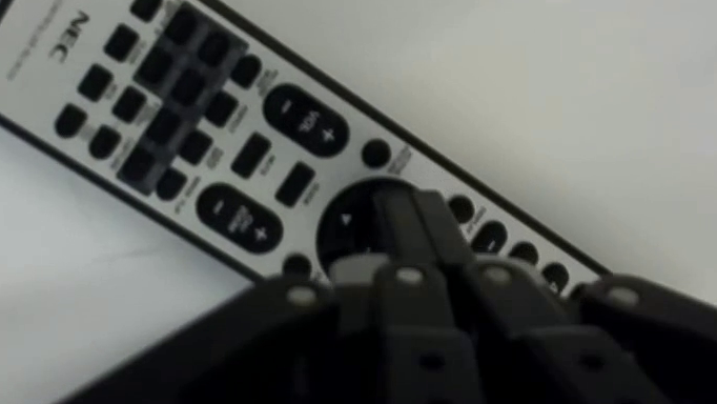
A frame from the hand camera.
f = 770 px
In this picture, how far from the camera is the point at 632,294?
12.7 centimetres
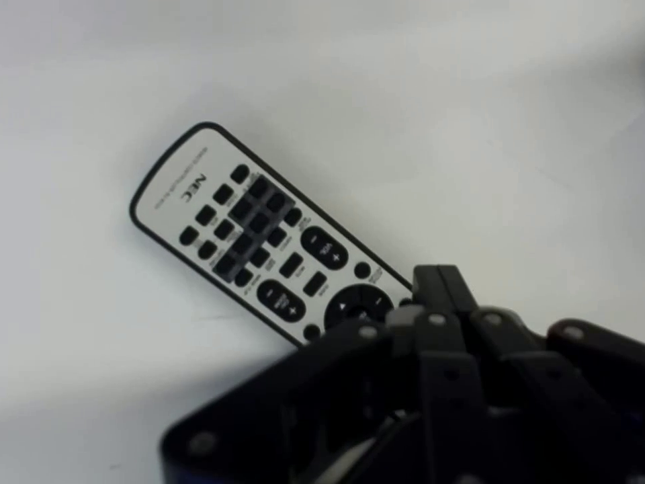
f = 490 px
In this picture, how far from the camera is the point at 91,78?
20.2 centimetres
